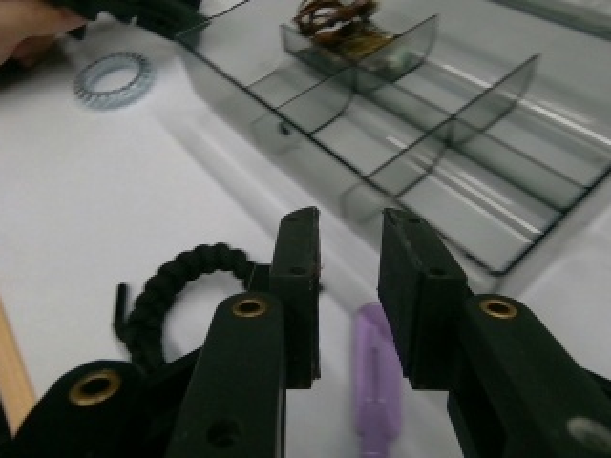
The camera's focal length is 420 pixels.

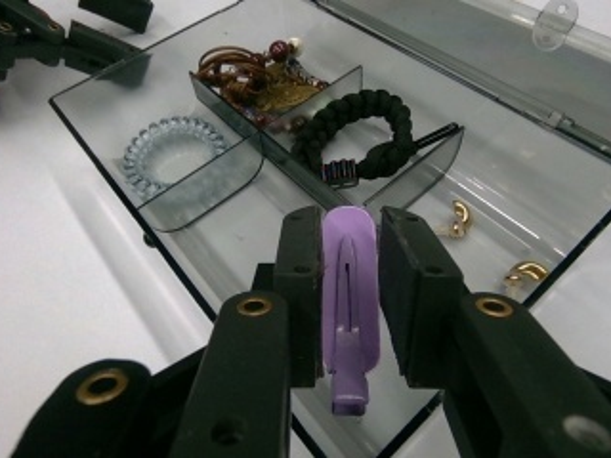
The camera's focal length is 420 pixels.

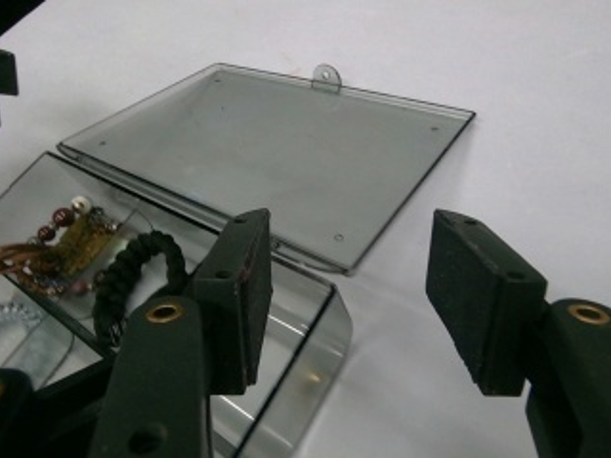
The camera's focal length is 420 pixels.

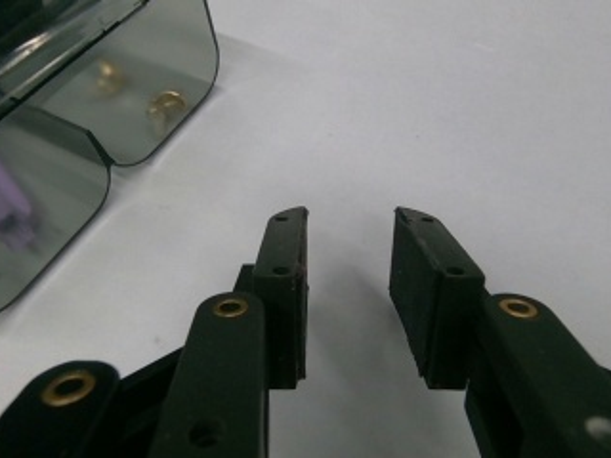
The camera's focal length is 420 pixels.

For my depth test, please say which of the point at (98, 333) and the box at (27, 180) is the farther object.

I think the box at (27, 180).

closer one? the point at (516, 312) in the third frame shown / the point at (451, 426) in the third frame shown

The closer one is the point at (516, 312) in the third frame shown.

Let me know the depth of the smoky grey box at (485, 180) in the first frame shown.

Somewhere near 17.6 centimeters.

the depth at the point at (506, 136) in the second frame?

The camera is 18.9 centimeters from the point at (506, 136) in the second frame.

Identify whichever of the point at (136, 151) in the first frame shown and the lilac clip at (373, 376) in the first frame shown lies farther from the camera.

the point at (136, 151) in the first frame shown

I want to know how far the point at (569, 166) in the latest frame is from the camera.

13.4 centimeters, roughly.

